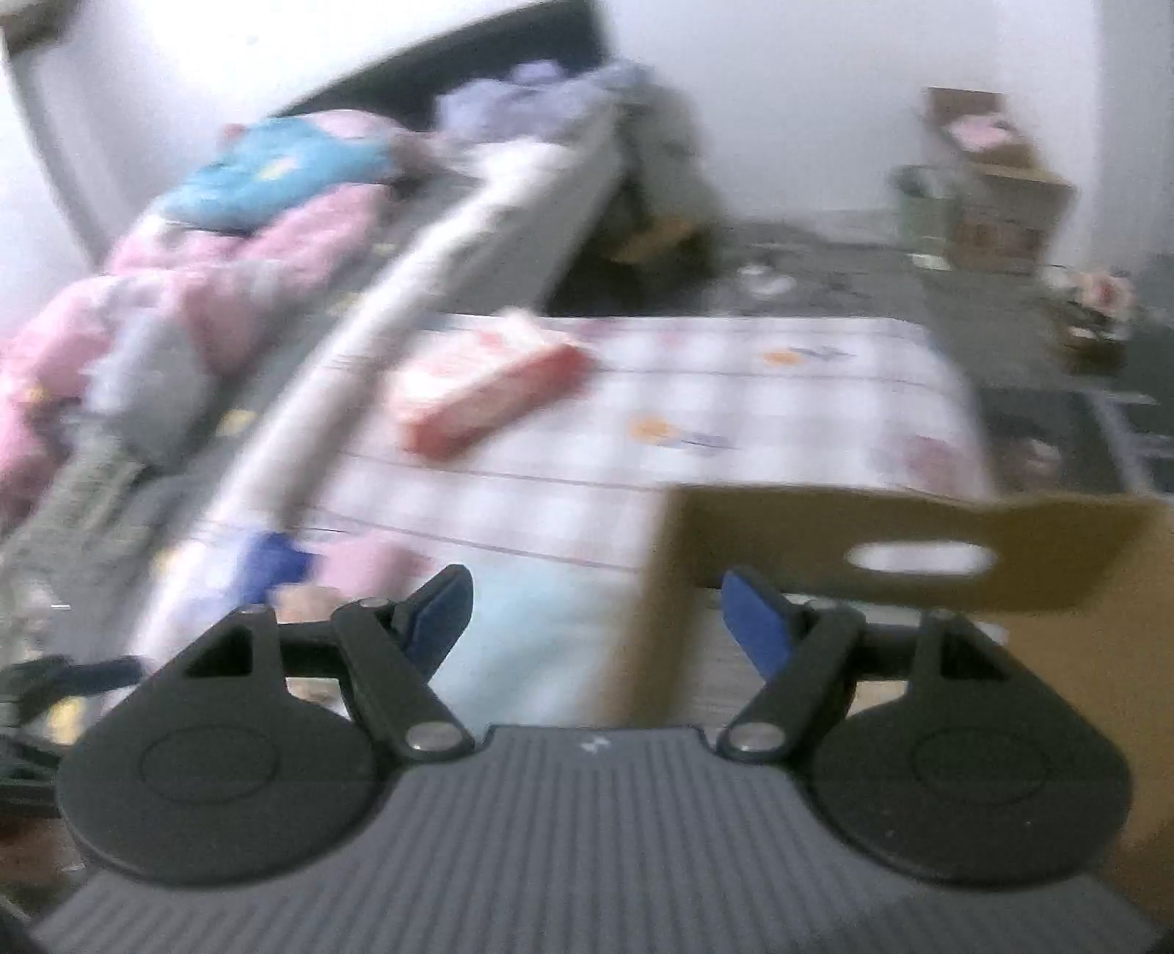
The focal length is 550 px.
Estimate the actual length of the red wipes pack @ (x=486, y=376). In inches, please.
It measures roughly 7.2 in.
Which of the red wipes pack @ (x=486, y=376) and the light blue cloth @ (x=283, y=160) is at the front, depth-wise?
Going with the red wipes pack.
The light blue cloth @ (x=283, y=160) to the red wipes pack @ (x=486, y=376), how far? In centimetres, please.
102.9 cm
